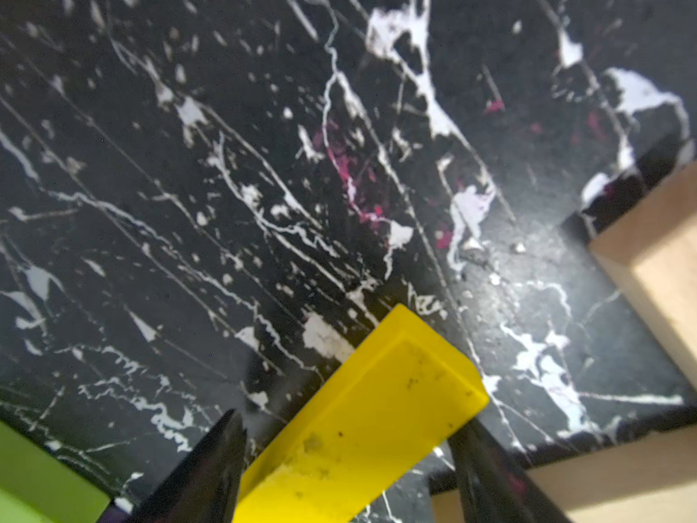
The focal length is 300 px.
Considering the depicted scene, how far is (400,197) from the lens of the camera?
0.08m

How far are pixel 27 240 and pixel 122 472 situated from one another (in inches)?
3.33

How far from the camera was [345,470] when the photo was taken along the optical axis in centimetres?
8.8

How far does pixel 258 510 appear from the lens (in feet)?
0.32

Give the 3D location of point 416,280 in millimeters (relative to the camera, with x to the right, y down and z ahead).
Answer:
(19, 5, 83)

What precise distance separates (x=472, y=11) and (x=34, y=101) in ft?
0.35

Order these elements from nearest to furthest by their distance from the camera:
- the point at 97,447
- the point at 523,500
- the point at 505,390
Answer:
1. the point at 523,500
2. the point at 505,390
3. the point at 97,447

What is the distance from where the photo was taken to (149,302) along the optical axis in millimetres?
92

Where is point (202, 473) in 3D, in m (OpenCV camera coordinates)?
(-0.033, 0.044, 0.069)

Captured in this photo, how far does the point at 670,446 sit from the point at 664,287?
0.06 meters

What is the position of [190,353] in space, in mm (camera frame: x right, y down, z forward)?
(-49, 27, 96)

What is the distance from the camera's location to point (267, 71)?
0.229ft

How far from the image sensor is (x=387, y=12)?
0.06 meters

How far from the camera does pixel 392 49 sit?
6.7 centimetres

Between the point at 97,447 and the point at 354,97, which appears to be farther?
the point at 97,447

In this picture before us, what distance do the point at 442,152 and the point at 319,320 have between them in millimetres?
54

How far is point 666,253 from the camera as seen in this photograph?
0.204 feet

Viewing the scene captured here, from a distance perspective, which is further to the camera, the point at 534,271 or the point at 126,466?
the point at 126,466

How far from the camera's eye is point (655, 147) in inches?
2.69

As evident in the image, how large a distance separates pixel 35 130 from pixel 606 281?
0.499ft

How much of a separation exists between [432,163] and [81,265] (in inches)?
4.01

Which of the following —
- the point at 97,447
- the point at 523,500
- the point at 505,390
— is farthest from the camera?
the point at 97,447

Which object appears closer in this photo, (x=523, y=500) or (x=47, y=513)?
(x=523, y=500)
